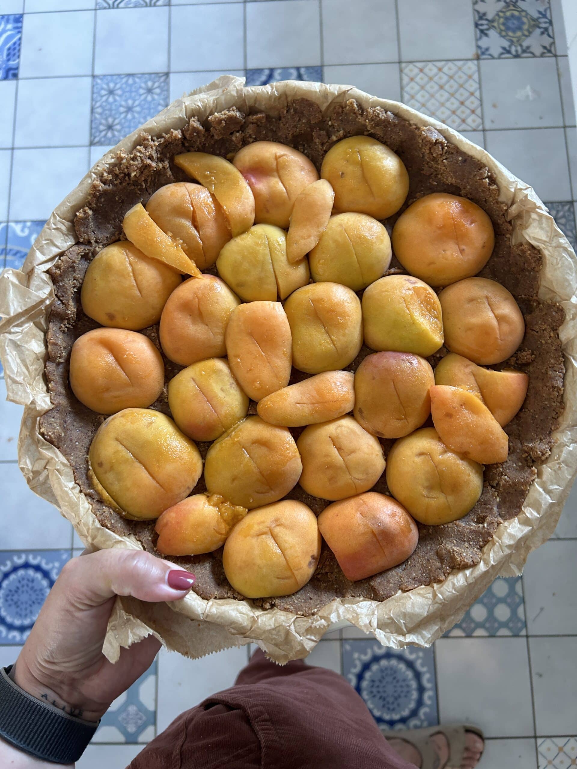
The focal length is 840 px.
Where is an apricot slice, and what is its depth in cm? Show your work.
Location: (143, 463)
Edge pixels: (98, 429), (187, 496)
Apparent span = sqrt((187 - 98)^2 + (496 - 429)^2) = 111 px
Real span: about 5.4 cm
Depth = focal length * real span / apparent span = 840 * 5.4 / 111 = 40.9 cm
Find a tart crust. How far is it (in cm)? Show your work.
Location: (425, 180)
Edge pixels: (94, 184), (532, 476)
Apparent span = sqrt((532 - 94)^2 + (476 - 184)^2) = 526 px
Real span: about 26.2 cm
Depth = focal length * real span / apparent span = 840 * 26.2 / 526 = 41.8 cm
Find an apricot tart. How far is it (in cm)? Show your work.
Location: (302, 353)
Edge pixels: (75, 226), (529, 480)
Apparent span = sqrt((529 - 75)^2 + (480 - 226)^2) = 520 px
Real span: about 25.7 cm
Depth = focal length * real span / apparent span = 840 * 25.7 / 520 = 41.5 cm
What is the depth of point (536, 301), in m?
0.421
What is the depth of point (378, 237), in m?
0.417
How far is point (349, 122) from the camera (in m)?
0.423
